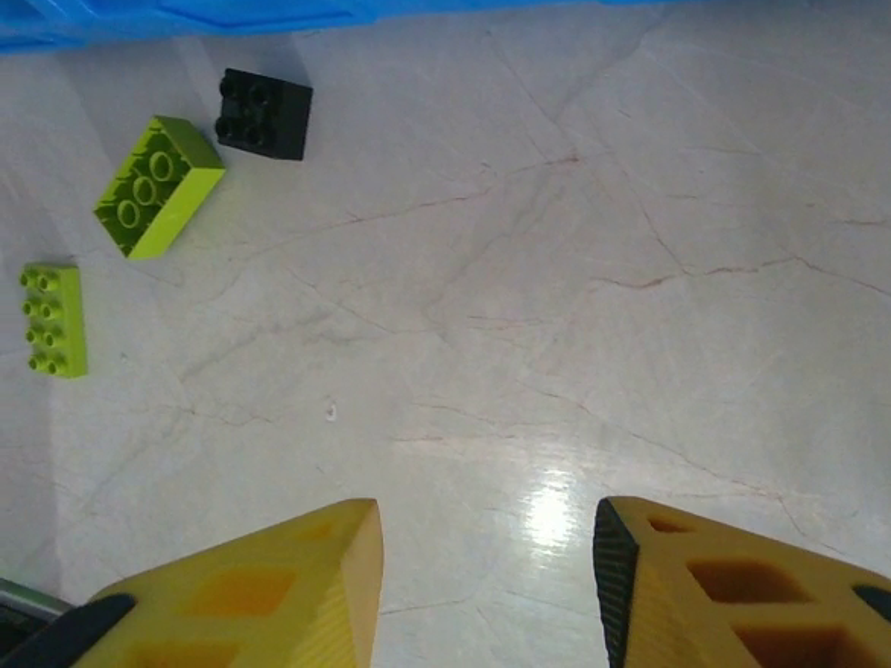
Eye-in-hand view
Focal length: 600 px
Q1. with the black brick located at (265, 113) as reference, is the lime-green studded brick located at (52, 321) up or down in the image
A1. down

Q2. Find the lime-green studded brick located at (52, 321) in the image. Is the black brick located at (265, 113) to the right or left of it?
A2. right

